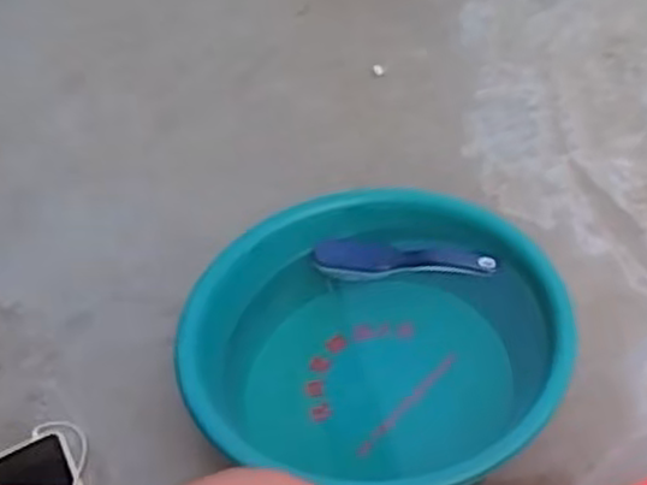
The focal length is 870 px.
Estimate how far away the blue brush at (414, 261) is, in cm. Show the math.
Edge pixels: (310, 259), (496, 260)
Physical size across the line of sight ≈ 19.0 cm
Size in pixels = √((496 - 310)² + (260 - 259)²) = 186 px
Distance = focal length × physical size / size in pixels = 870 × 19.0 / 186 = 88.9 cm
